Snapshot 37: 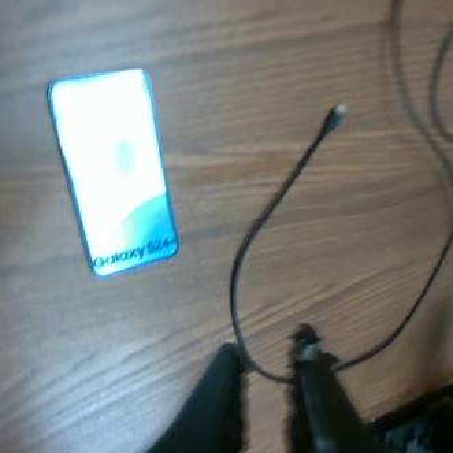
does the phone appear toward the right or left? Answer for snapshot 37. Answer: left
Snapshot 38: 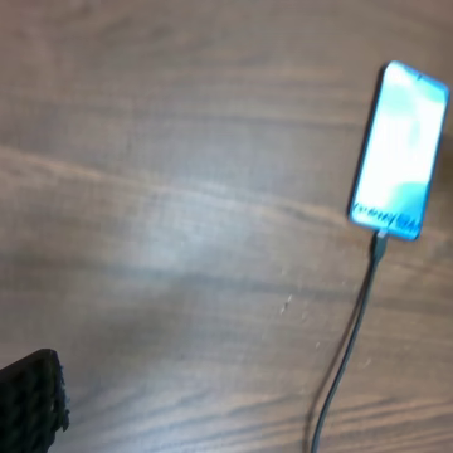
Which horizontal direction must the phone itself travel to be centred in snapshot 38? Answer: left
